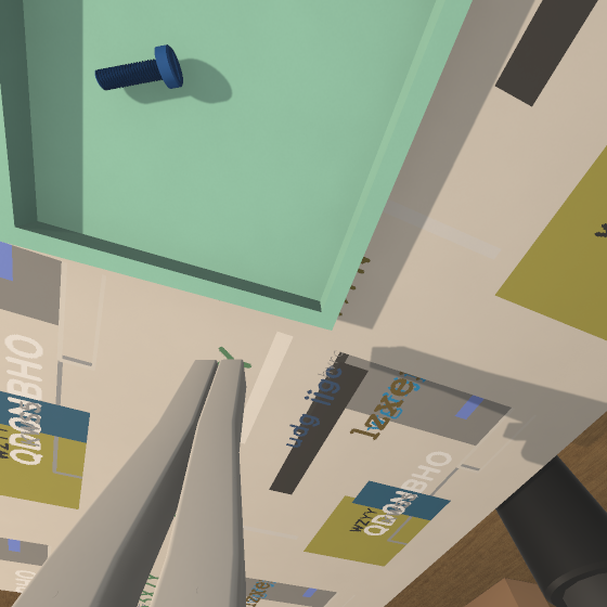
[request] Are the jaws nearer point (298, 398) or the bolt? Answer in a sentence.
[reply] The jaws are nearer to one of point (298, 398) and the bolt, namely point (298, 398).
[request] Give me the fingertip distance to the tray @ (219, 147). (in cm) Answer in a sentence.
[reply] The Euclidean distance from the gripper fingertips to the tray is 8.7 centimetres.
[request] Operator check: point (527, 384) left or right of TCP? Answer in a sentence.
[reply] The lateral correction needed for point (527, 384) is to the right.
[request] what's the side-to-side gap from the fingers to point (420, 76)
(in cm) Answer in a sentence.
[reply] For the fingers to line up with point (420, 76), the hand should shift 7.0 centimetres to the right.
